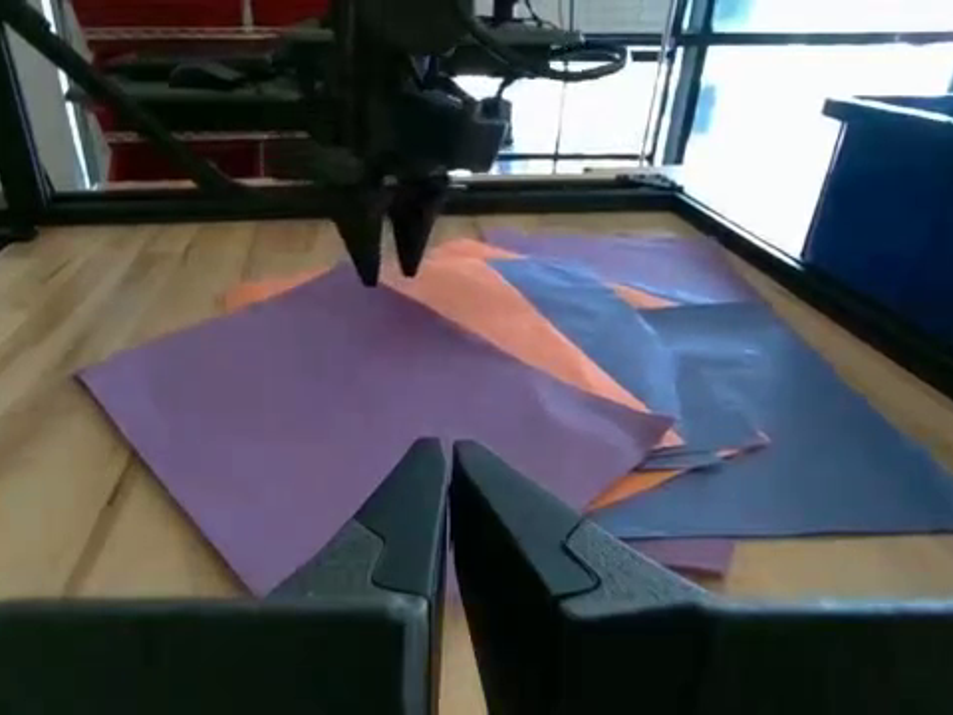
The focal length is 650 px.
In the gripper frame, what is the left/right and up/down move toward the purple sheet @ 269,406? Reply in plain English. Shift 8.6 cm to the left and 10.9 cm down.
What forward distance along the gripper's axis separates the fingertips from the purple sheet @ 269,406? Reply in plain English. 26.4 cm.
